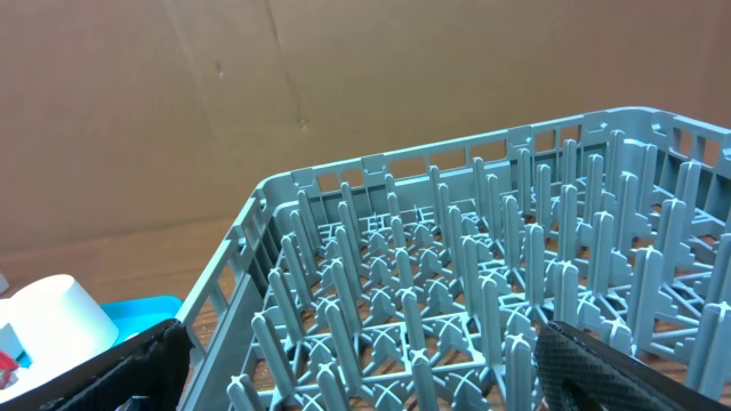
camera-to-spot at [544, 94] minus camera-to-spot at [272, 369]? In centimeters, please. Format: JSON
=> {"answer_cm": 28.0}
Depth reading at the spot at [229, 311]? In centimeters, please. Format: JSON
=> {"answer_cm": 31.6}
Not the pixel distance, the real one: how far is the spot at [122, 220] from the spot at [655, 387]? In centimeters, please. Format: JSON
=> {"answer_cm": 80.4}
